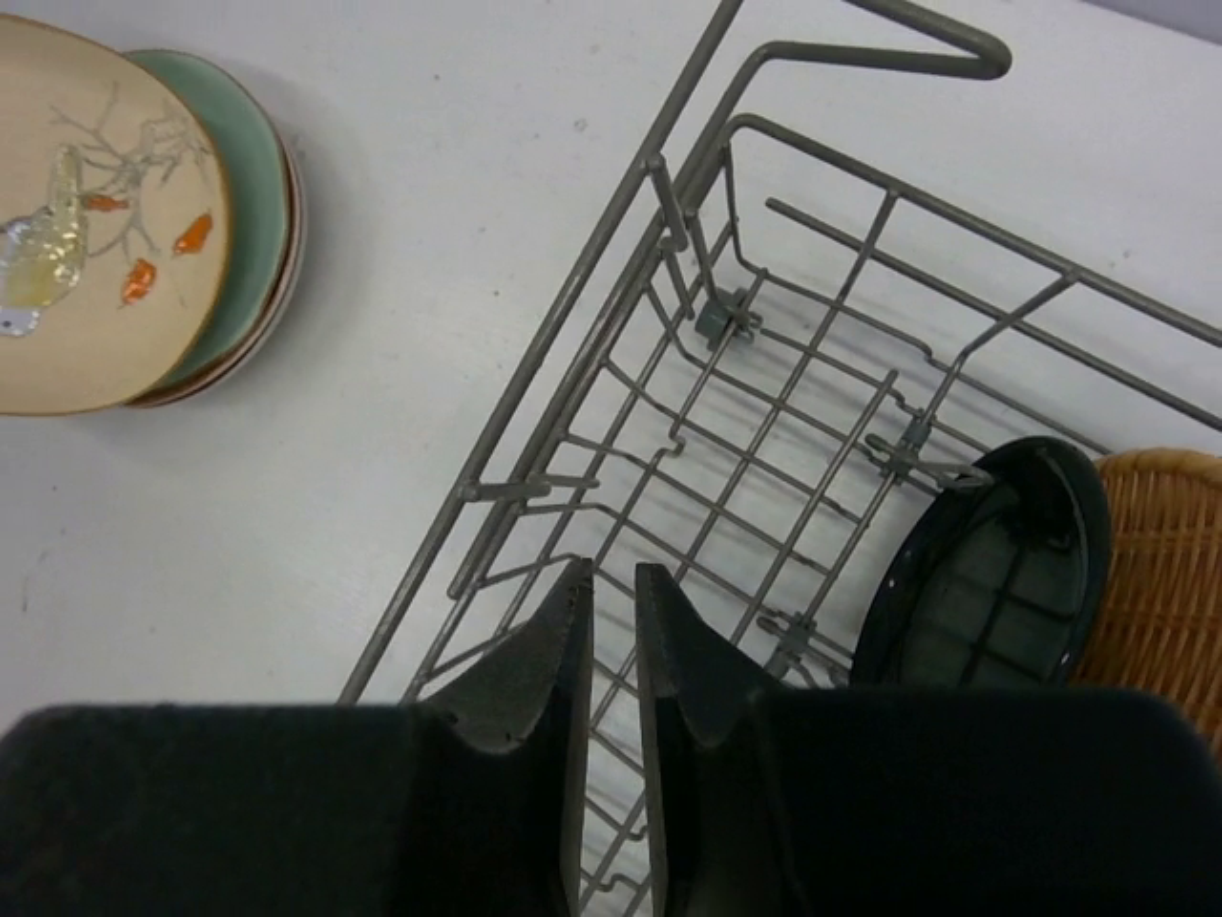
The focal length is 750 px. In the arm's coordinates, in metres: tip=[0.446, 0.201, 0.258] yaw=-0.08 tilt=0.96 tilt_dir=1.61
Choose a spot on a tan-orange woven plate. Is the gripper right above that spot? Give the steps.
Tan-orange woven plate: at (1165, 554)
Where the gripper would land: (698, 560)
Offset right in the image ~ 0.159 m
Offset up in the image ~ 0.003 m
Image right, in the arm's axes = (cos(yaw), sin(yaw)) = (cos(-0.08), sin(-0.08)) = (0.997, -0.080)
Image up, in the arm's axes = (-sin(yaw), cos(yaw)) = (0.080, 0.997)
Move = offset right * image right + offset up * image up = 0.159 * (0.997, -0.080) + 0.003 * (0.080, 0.997) = (0.159, -0.010) m
Target = tip + move = (0.446, 0.201) + (0.159, -0.010) = (0.605, 0.191) m
Length of the move = sqrt(0.159**2 + (-0.010)**2) = 0.159 m
Lined up (within 0.02 m)? 0.159 >= 0.02, so no
